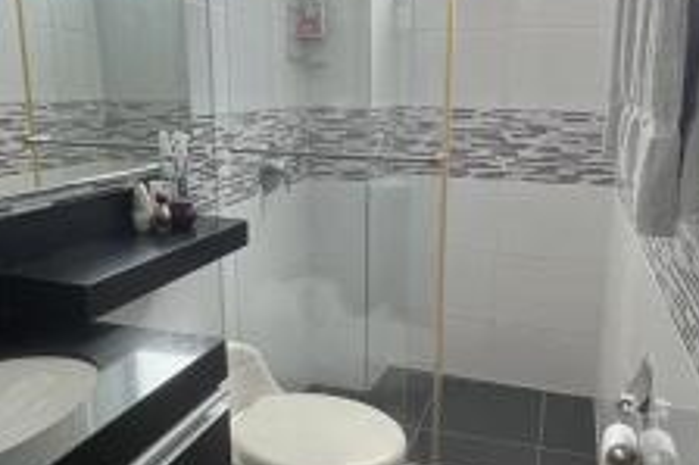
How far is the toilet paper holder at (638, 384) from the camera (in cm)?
121.3
